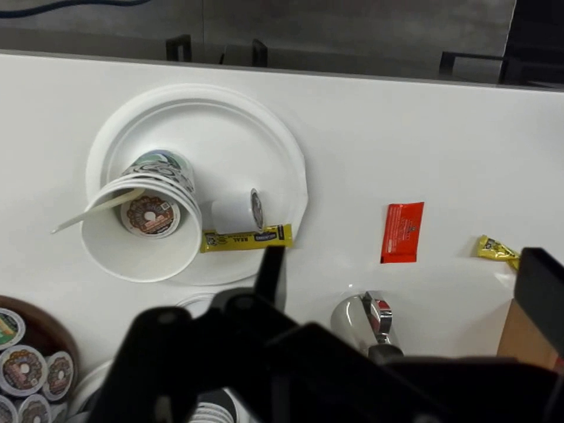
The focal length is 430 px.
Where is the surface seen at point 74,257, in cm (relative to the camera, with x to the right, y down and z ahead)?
(-22.9, 5.1, 50.2)

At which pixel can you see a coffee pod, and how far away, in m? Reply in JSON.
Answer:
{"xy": [150, 216], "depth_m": 0.407}

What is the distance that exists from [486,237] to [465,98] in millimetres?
185

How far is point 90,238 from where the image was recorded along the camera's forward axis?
1.175ft

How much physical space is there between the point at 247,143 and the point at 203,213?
9.1 centimetres

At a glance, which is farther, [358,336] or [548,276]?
[358,336]

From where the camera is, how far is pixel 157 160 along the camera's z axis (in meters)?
0.42

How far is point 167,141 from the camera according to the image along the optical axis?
46.0 cm

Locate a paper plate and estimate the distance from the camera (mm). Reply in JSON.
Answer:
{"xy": [234, 130], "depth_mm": 463}

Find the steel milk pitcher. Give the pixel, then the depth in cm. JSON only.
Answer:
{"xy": [351, 324], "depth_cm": 52.0}

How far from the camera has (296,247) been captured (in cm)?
52.6

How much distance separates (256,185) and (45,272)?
25.3 centimetres

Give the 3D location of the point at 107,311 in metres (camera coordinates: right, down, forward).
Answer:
(-0.205, 0.119, 0.531)

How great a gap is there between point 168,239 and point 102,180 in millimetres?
108

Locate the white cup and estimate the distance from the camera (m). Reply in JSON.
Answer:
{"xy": [134, 252], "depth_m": 0.393}

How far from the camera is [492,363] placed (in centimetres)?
9.2

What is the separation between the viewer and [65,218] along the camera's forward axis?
485mm

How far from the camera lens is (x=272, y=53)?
50.54 inches

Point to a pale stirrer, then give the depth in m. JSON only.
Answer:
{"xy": [96, 210], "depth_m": 0.343}

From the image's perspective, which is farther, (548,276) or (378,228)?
(378,228)

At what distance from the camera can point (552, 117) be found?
49.5cm

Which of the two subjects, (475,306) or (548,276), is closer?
(548,276)
